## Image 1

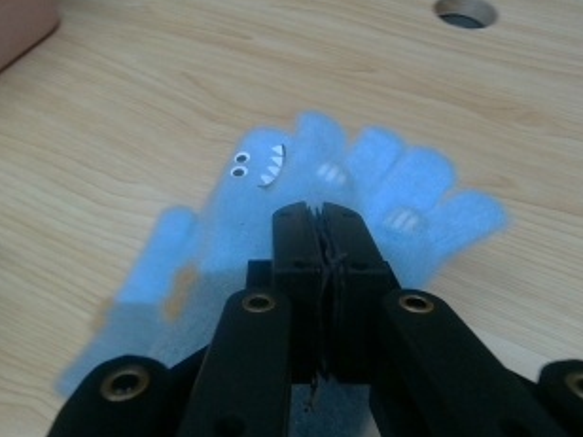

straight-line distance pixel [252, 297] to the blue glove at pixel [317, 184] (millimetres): 157
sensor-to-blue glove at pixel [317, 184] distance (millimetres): 227
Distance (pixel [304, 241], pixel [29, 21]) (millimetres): 321
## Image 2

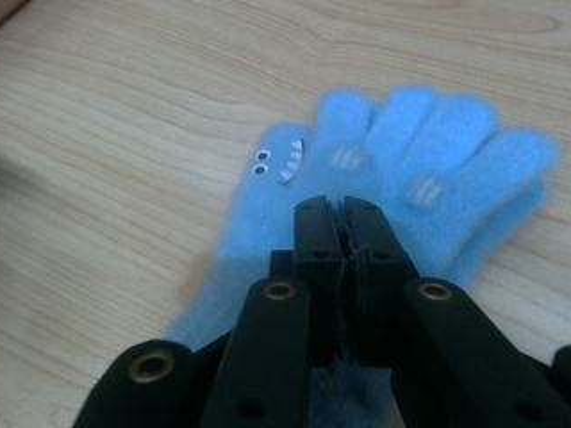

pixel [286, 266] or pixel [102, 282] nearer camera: pixel [286, 266]
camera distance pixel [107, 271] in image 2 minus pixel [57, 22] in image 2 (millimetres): -71
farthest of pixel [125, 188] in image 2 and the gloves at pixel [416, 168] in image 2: pixel [125, 188] in image 2
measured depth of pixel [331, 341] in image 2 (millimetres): 79
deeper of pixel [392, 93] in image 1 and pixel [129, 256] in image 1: pixel [392, 93] in image 1
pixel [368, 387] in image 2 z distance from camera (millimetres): 82
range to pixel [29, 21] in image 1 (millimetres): 294
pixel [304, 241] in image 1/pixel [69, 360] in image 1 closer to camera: pixel [304, 241] in image 1
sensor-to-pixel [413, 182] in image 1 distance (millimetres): 233
